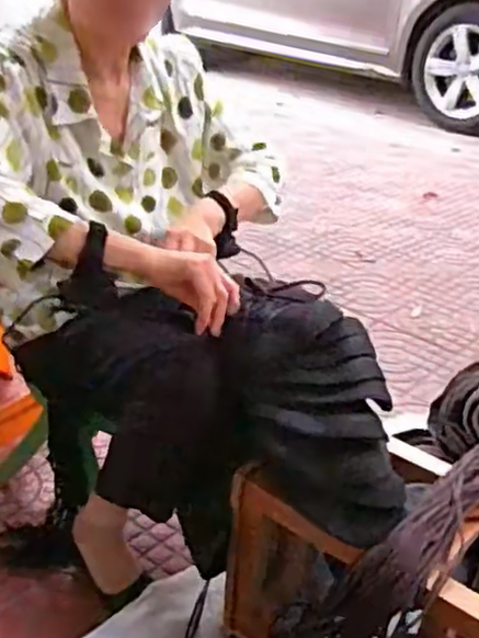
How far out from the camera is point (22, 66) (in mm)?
917

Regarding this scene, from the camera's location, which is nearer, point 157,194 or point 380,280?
point 157,194

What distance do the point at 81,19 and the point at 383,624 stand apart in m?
0.82

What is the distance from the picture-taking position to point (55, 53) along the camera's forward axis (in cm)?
99.1

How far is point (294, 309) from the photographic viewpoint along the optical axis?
2.921 feet

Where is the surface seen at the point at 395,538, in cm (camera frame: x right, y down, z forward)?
(17.9, 25.1, 78.6)

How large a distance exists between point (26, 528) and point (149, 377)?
53.8 centimetres

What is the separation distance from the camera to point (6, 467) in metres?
1.31

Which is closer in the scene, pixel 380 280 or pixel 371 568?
pixel 371 568

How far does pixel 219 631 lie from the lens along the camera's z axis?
1046mm

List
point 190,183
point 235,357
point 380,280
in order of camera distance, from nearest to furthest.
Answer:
point 235,357 → point 190,183 → point 380,280

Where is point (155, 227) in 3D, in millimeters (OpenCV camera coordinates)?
(-123, -130, 1089)

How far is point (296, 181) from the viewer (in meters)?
2.87

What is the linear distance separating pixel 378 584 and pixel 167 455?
1.205ft

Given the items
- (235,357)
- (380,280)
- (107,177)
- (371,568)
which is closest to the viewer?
(371,568)

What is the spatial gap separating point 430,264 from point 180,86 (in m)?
1.32

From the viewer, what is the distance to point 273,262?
87.03 inches

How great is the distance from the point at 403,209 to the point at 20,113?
6.427ft

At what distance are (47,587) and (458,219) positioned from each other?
6.389ft

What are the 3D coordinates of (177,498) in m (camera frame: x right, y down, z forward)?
(-0.090, 0.258, 1.005)

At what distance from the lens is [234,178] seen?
1137 millimetres

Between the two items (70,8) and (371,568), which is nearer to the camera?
(371,568)

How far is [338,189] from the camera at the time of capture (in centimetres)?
281.2
